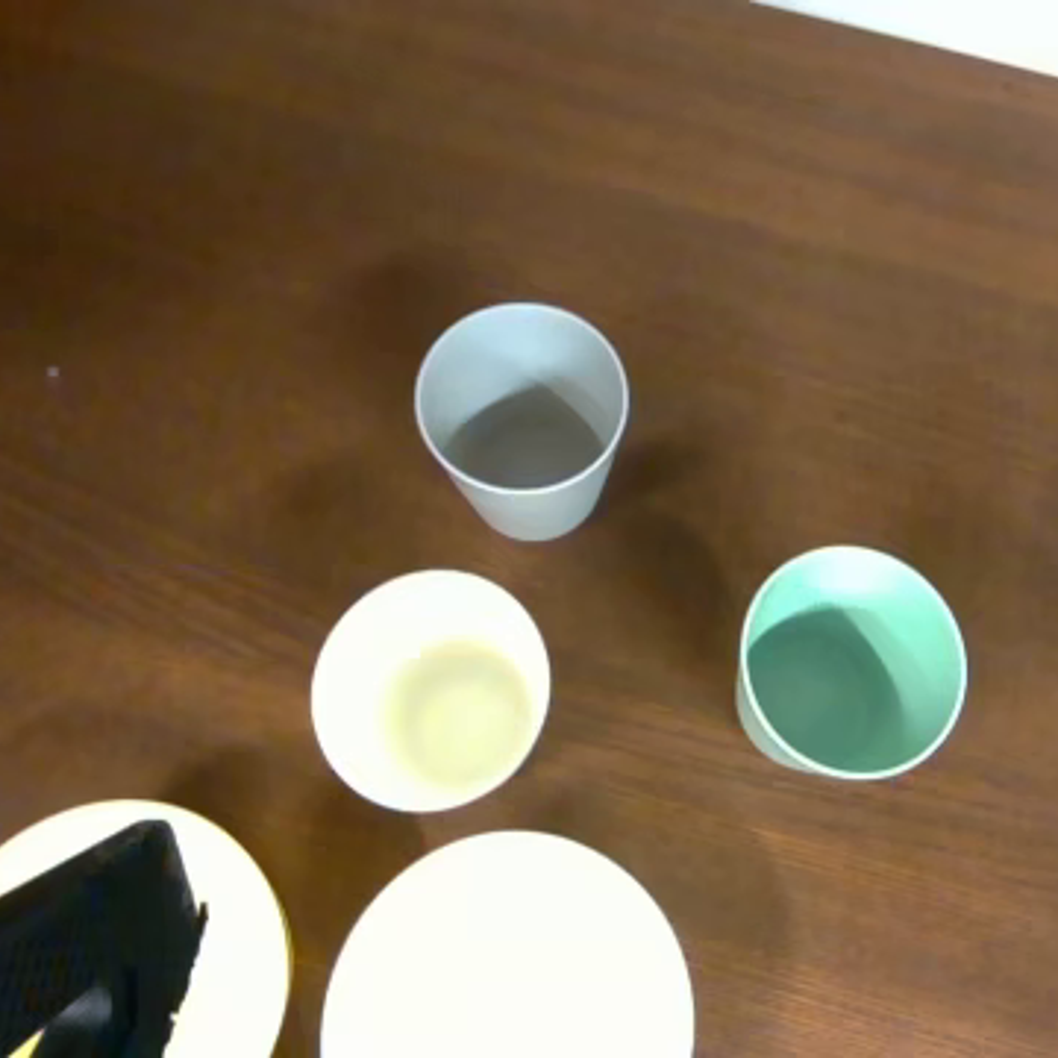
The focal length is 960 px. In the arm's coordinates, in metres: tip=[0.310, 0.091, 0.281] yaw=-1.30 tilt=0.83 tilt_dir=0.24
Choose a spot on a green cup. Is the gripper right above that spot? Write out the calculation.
Green cup: pixel (853, 659)
Going straight down, the gripper lands at: (621, 893)
Gap right in the picture ~ 0.094 m
Gap up in the picture ~ 0.091 m
Picture right, in the arm's axes = (cos(yaw), sin(yaw)) = (cos(-1.30), sin(-1.30)) = (0.267, -0.964)
Picture up, in the arm's axes = (-sin(yaw), cos(yaw)) = (0.964, 0.267)
Move = gap right * picture right + gap up * picture up = 0.094 * (0.267, -0.964) + 0.091 * (0.964, 0.267) = (0.113, -0.066) m
New position = tip + move = (0.310, 0.091) + (0.113, -0.066) = (0.423, 0.025) m
Length of the move = sqrt(0.113**2 + (-0.066)**2) = 0.131 m
Lined up (within 0.02 m)? 0.131 >= 0.02, so no
